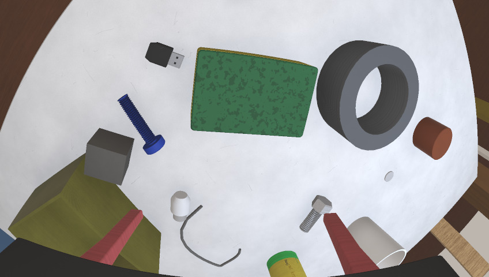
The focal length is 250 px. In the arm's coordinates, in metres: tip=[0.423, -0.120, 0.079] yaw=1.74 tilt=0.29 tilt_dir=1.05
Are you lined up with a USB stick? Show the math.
USB stick: pixel (163, 55)
Where the gripper would land: (211, 129)
Gap right in the image: about -0.036 m
Gap up in the image: about 0.062 m
Image right, in the arm's axes = (cos(yaw), sin(yaw)) = (cos(1.74), sin(1.74)) = (-0.168, 0.986)
Image up, in the arm's axes = (-sin(yaw), cos(yaw)) = (-0.986, -0.168)
Move = gap right * image right + gap up * image up = -0.036 * (-0.168, 0.986) + 0.062 * (-0.986, -0.168) = (-0.055, -0.046) m
Target = tip + move = (0.423, -0.120) + (-0.055, -0.046) = (0.368, -0.166) m
Length of the move = sqrt((-0.055)^2 + (-0.046)^2) = 0.072 m
Lined up (within 0.02 m)? 0.072 >= 0.02, so no
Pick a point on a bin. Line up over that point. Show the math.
Bin: pixel (93, 209)
Where the gripper would land: (211, 129)
Gap right in the image: about -0.120 m
Gap up in the image: about -0.059 m
Image right, in the arm's axes = (cos(yaw), sin(yaw)) = (cos(1.74), sin(1.74)) = (-0.168, 0.986)
Image up, in the arm's axes = (-sin(yaw), cos(yaw)) = (-0.986, -0.168)
Move = gap right * image right + gap up * image up = -0.120 * (-0.168, 0.986) + (-0.059) * (-0.986, -0.168) = (0.078, -0.108) m
Target = tip + move = (0.423, -0.120) + (0.078, -0.108) = (0.501, -0.228) m
Length of the move = sqrt(0.078^2 + (-0.108)^2) = 0.133 m
Lined up before the move (within 0.02 m)? 0.133 >= 0.02, so no
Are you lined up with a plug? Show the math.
Plug: pixel (180, 205)
Where the gripper would land: (211, 129)
Gap right in the image: about -0.040 m
Gap up in the image: about -0.093 m
Image right, in the arm's axes = (cos(yaw), sin(yaw)) = (cos(1.74), sin(1.74)) = (-0.168, 0.986)
Image up, in the arm's axes = (-sin(yaw), cos(yaw)) = (-0.986, -0.168)
Move = gap right * image right + gap up * image up = -0.040 * (-0.168, 0.986) + (-0.093) * (-0.986, -0.168) = (0.098, -0.024) m
Target = tip + move = (0.423, -0.120) + (0.098, -0.024) = (0.521, -0.144) m
Length of the move = sqrt(0.098^2 + (-0.024)^2) = 0.101 m
Lined up (within 0.02 m)? 0.101 >= 0.02, so no
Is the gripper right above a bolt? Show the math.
Bolt: pixel (142, 126)
Where the gripper would land: (211, 129)
Gap right in the image: about -0.064 m
Gap up in the image: about 0.001 m
Image right, in the arm's axes = (cos(yaw), sin(yaw)) = (cos(1.74), sin(1.74)) = (-0.168, 0.986)
Image up, in the arm's axes = (-sin(yaw), cos(yaw)) = (-0.986, -0.168)
Move = gap right * image right + gap up * image up = -0.064 * (-0.168, 0.986) + 0.001 * (-0.986, -0.168) = (0.010, -0.063) m
Target = tip + move = (0.423, -0.120) + (0.010, -0.063) = (0.433, -0.183) m
Length of the move = sqrt(0.010^2 + (-0.063)^2) = 0.064 m
Lined up (within 0.02 m)? 0.064 >= 0.02, so no
